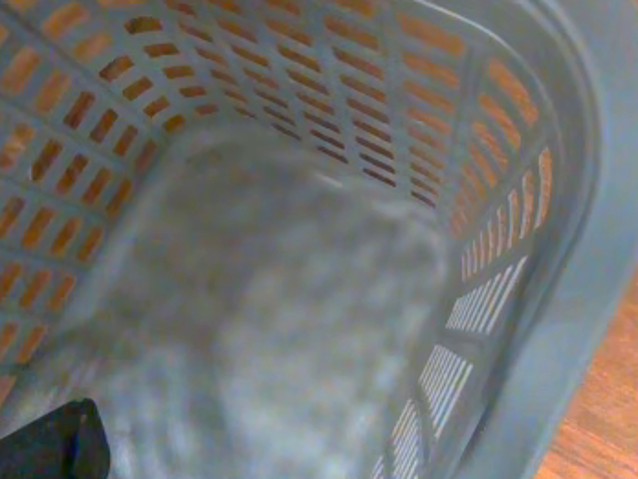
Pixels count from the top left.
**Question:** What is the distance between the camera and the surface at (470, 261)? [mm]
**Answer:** 339 mm

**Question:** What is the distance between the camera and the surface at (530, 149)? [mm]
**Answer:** 180 mm

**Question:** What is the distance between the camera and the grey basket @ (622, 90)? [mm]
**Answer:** 134 mm

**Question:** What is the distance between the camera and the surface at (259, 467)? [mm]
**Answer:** 392 mm

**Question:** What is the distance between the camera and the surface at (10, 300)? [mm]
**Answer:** 388 mm

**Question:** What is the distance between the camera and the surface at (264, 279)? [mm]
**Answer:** 415 mm

